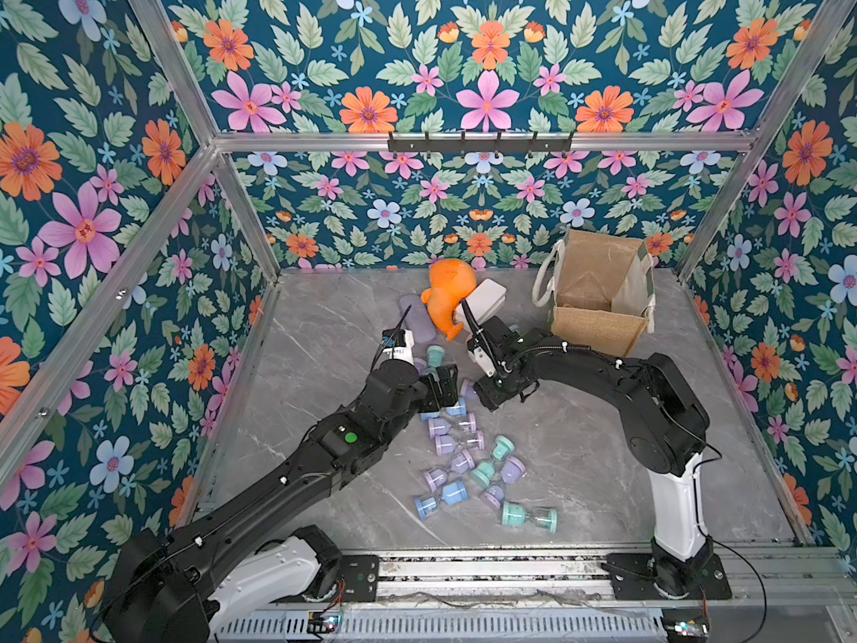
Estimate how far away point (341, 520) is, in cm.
82.2
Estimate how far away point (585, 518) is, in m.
0.82
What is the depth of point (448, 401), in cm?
70.8
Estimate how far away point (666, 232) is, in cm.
116.9
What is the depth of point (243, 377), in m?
1.07
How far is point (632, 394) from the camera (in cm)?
52.7
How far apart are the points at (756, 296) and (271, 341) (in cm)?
116.7
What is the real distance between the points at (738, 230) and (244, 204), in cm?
121.0
